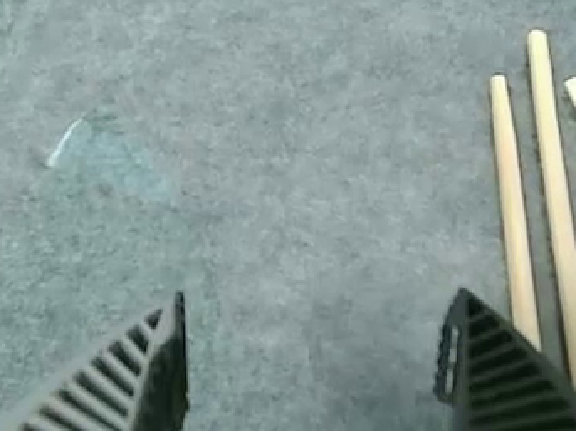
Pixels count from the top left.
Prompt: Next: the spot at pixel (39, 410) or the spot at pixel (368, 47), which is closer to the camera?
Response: the spot at pixel (39, 410)

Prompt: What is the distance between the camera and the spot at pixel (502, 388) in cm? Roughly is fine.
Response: 11 cm

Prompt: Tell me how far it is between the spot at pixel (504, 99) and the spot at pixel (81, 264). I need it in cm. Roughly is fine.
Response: 13 cm

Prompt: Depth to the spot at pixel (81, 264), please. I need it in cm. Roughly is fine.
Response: 21 cm

